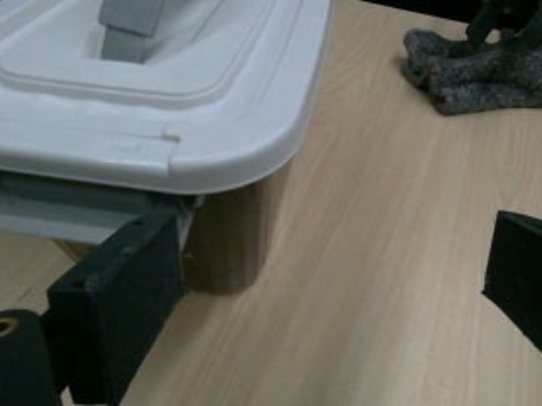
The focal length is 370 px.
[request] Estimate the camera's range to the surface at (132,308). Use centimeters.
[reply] approx. 8 centimeters
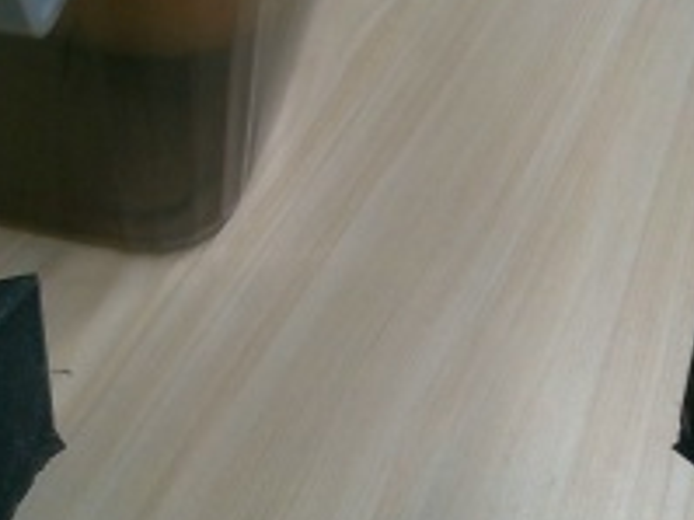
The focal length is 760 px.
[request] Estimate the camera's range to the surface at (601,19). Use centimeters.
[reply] approx. 32 centimeters
